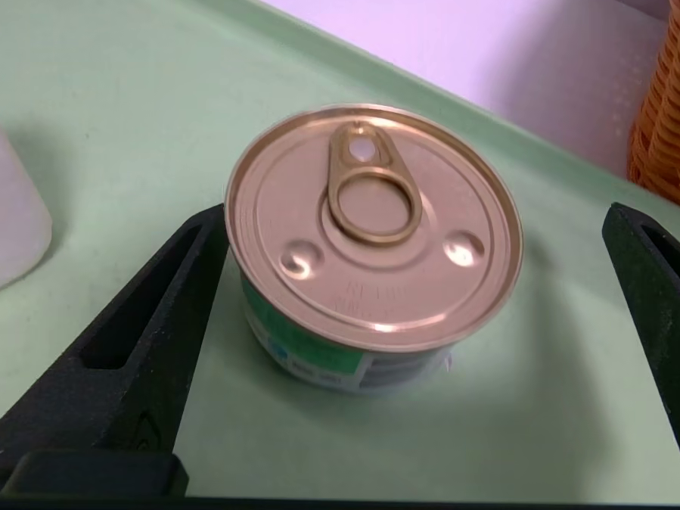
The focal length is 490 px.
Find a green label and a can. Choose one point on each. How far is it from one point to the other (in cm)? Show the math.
Green label: at (324, 353), depth ≈ 10.0 cm
Can: at (374, 221), depth ≈ 10.9 cm
Gap in the image plane ≈ 2.9 cm
Depth gap = 10.9 − 10.0 = 0.9 cm
Straight-line distance = √(gap in the image plane² + depth gap²) = √(2.9² + 0.9²) = 3.0 cm
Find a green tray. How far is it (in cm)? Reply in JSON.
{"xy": [135, 68], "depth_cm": 17.1}
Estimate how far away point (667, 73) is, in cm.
15.1
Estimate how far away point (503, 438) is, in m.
0.12
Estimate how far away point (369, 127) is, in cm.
12.1
